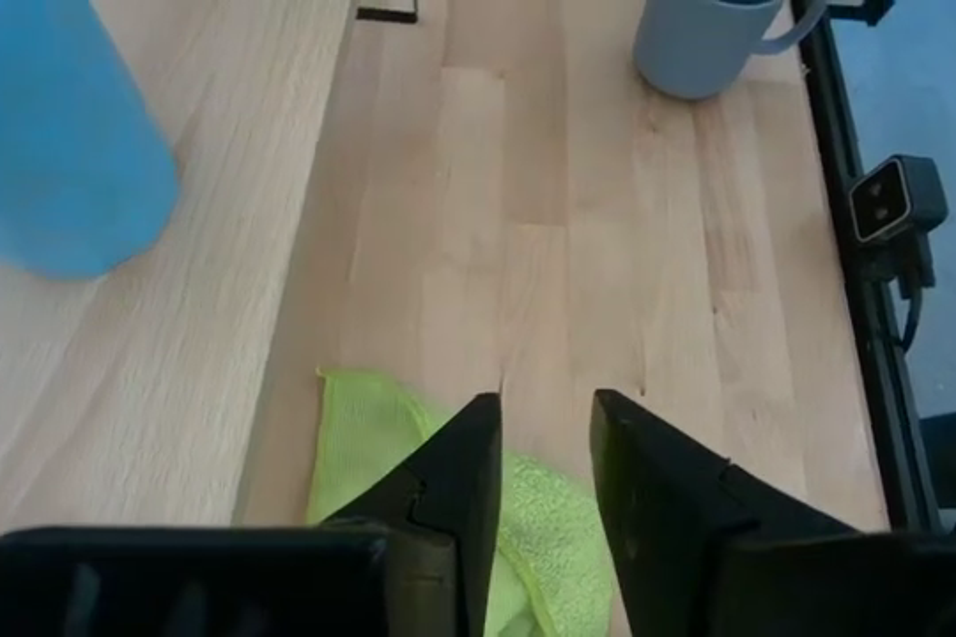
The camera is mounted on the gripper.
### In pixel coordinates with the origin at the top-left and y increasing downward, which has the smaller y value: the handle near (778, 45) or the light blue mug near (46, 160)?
the handle

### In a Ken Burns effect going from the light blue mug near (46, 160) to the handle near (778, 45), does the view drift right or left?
right

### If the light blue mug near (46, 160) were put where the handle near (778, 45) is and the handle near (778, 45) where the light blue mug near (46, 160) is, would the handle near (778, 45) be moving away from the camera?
no

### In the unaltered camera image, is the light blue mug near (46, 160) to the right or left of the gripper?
left

